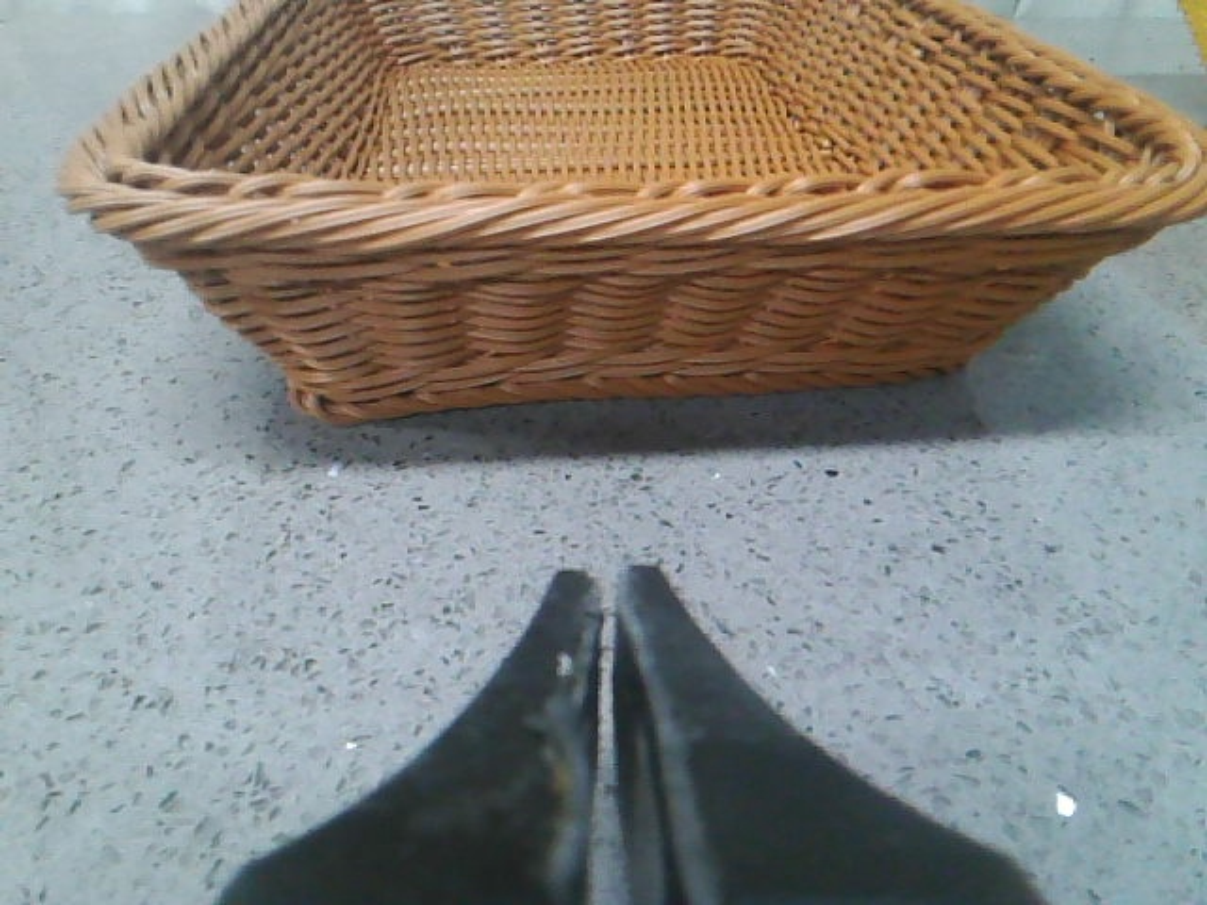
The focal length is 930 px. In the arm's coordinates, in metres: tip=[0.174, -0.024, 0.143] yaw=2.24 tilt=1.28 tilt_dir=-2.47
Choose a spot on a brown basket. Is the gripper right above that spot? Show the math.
Brown basket: at (625, 283)
Where the gripper would land: (587, 853)
Offset right in the picture ≈ 0.004 m
Offset up in the picture ≈ 0.096 m
Picture right, in the arm's axes = (cos(yaw), sin(yaw)) = (cos(2.24), sin(2.24)) = (-0.620, 0.784)
Picture up, in the arm's axes = (-sin(yaw), cos(yaw)) = (-0.784, -0.620)
Move = offset right × picture right + offset up × picture up = 0.004 × (-0.620, 0.784) + 0.096 × (-0.784, -0.620) = (-0.078, -0.056) m
Goal = tip + move = (0.174, -0.024) + (-0.078, -0.056) = (0.096, -0.080) m
Distance to move = √((-0.078)² + (-0.056)²) = 0.096 m
Lined up (within 0.02 m)? 0.096 ≥ 0.02, so no
